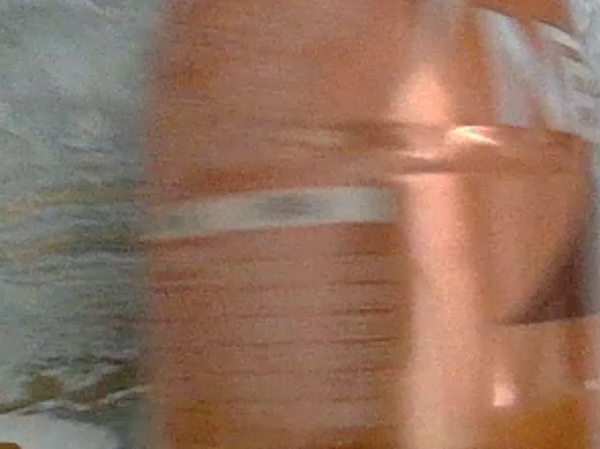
need distance the point at [279, 226] to the orange-brown bottle at [381, 228]
Answer in centimeters. Answer in JSON. Answer: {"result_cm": 1.1}
Which of the point at [596, 57] and the orange-brown bottle at [381, 228] is at the front, depth-wise? Answer in JSON. Answer: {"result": "orange-brown bottle at [381, 228]"}
farther from camera: the point at [96, 313] or the point at [216, 415]? Answer in JSON. Answer: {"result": "point at [96, 313]"}
Depth estimate for the point at [332, 238], please. Answer in centimeters. Answer in JSON. Answer: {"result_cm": 8.2}
quick q: the point at [279, 226] under 3.4 cm from the cam? Answer in JSON. Answer: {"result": false}
Tell me the distance from the camera to the point at [365, 354]. Answer in centimeters. Answer in JSON. Answer: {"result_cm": 8.1}
Camera distance of the point at [232, 297]? Answer in centimeters. Answer in JSON. Answer: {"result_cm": 8.6}
